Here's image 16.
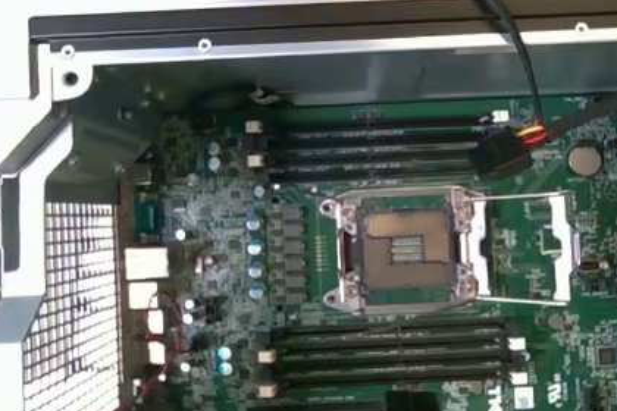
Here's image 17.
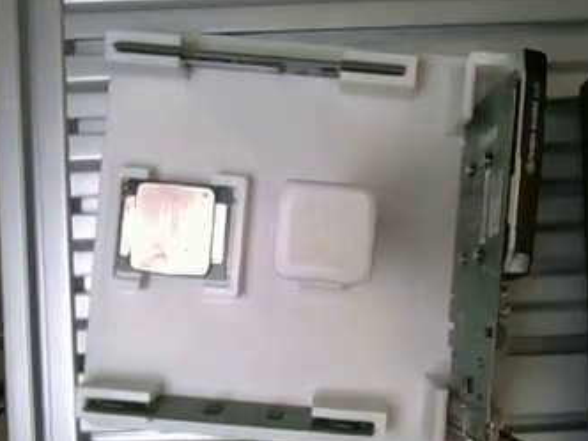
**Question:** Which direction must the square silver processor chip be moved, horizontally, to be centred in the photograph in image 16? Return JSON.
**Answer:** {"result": "left"}

